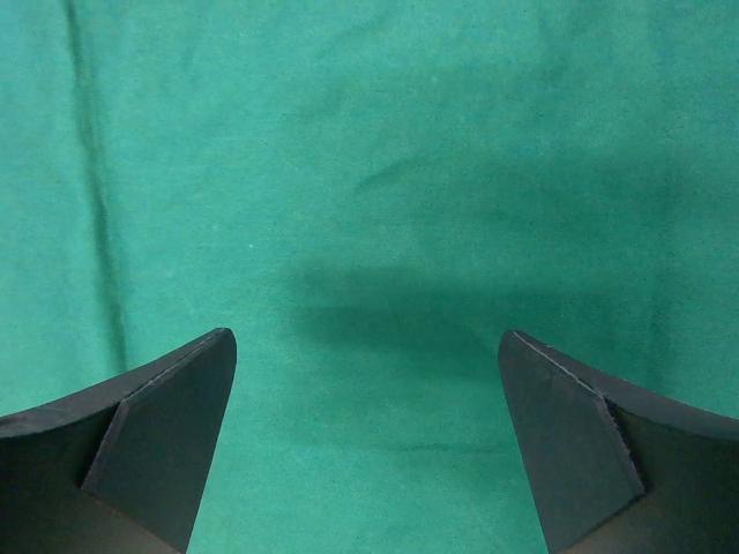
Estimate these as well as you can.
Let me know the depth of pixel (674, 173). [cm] Pixel (674, 173) has a depth from the camera of 15.2 centimetres.
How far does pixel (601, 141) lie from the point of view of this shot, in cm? The z-distance from the camera to pixel (601, 141) is 15.4 centimetres.
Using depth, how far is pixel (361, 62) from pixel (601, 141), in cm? A string stretched from pixel (361, 62) to pixel (601, 141) would measure 8.8 centimetres.
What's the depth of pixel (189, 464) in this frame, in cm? In this image, the depth of pixel (189, 464) is roughly 11.2 centimetres.
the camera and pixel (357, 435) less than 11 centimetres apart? nope
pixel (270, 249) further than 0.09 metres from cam yep
